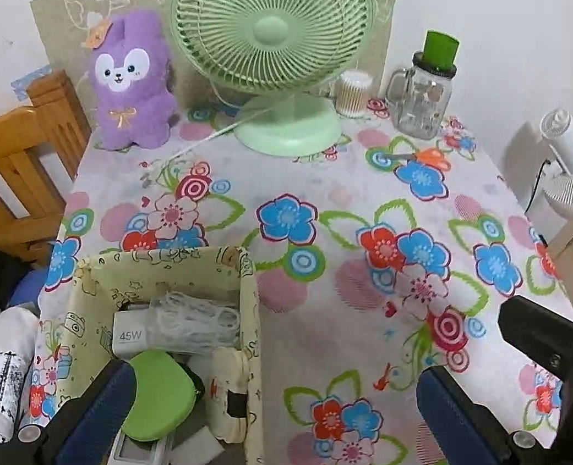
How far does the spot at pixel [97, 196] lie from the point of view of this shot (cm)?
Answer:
Approximately 44.4 cm.
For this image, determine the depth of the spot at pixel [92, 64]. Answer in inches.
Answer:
Somewhere near 16.5 in.
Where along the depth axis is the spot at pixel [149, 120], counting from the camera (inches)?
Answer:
It's 18.5 in away.
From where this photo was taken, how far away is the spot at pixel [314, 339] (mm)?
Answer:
About 329 mm from the camera.
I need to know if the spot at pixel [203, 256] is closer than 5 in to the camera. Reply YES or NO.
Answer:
NO.
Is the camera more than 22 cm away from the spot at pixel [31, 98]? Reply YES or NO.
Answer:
YES.
